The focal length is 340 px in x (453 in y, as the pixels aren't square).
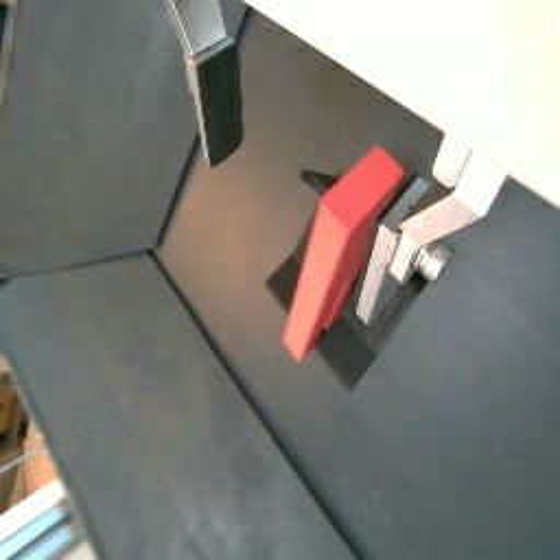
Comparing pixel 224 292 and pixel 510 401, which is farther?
pixel 224 292

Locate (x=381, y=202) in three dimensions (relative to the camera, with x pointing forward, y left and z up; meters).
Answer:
(0.221, -0.070, 0.038)

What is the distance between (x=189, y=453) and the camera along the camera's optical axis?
15.87 inches

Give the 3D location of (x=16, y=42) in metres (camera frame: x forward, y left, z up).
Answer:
(0.366, 0.278, 0.192)

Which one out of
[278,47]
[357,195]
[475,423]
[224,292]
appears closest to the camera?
[357,195]

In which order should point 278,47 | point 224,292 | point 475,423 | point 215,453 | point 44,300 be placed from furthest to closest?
1. point 44,300
2. point 224,292
3. point 215,453
4. point 278,47
5. point 475,423

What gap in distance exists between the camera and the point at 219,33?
138 millimetres

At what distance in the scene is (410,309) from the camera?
1.056 feet

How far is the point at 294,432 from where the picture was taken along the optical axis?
40.5cm

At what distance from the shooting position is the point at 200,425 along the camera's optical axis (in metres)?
0.414

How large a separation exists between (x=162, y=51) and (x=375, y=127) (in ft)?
0.800

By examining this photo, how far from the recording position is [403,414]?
1.108ft

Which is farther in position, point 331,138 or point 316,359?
point 316,359

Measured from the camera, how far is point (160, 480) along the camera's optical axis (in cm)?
39.3

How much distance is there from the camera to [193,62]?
13.7cm

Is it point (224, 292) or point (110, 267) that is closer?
point (224, 292)

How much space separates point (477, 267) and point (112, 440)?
41.7 cm

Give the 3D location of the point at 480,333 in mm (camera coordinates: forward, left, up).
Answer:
(297, -181, -35)

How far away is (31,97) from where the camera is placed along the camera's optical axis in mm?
389

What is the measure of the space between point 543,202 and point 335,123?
18.4 centimetres

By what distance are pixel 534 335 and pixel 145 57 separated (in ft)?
1.430

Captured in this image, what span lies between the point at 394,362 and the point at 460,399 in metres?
0.061

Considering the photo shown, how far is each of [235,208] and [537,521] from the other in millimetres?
372
